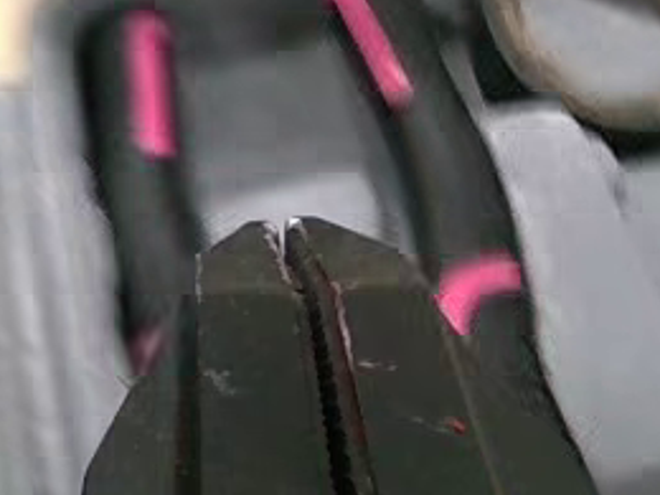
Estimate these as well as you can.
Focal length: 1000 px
pixel [392, 488] distance from viewpoint: 2.4 inches
pixel [435, 374] z distance from camera: 2.8 inches
pixel [313, 19] depth estimate: 6.3 inches
sensor-to-pixel [633, 59] distance: 6.0 inches
depth of pixel [298, 128]: 6.0 inches
pixel [298, 128] distance from pixel [435, 374]: 3.4 inches
pixel [458, 209] depth estimate: 5.3 inches
